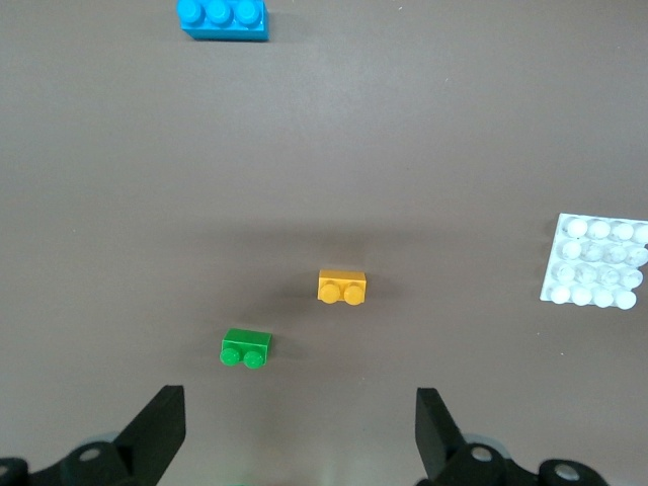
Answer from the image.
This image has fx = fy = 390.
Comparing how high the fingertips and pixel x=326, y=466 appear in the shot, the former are higher.
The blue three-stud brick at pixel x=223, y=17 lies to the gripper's left.
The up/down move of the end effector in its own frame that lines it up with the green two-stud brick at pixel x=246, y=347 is 0.108 metres down.
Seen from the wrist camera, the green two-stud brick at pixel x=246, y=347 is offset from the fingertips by 0.101 metres left.
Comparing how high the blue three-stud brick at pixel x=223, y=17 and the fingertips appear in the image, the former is higher.
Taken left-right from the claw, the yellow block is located 0.032 metres right.
